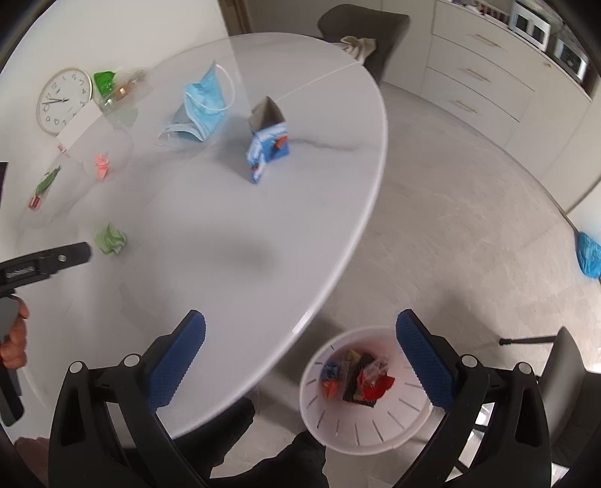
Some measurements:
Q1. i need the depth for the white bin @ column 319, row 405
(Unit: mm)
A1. 417 millimeters

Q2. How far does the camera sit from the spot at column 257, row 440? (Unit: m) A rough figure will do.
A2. 0.70 meters

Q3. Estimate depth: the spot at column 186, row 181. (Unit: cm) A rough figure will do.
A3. 26 centimeters

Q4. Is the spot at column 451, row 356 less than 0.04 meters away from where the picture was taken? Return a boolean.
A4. false

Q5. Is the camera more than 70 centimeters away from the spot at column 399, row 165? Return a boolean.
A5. true

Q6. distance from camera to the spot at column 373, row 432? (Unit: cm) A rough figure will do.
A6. 34 centimeters

